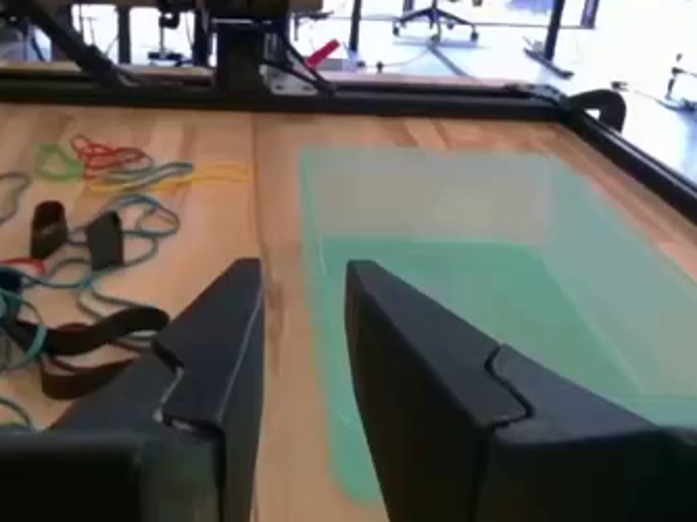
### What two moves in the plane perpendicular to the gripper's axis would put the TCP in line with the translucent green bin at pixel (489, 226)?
Right 6.6 in, down 6.2 in

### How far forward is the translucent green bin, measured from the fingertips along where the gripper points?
14.8 in

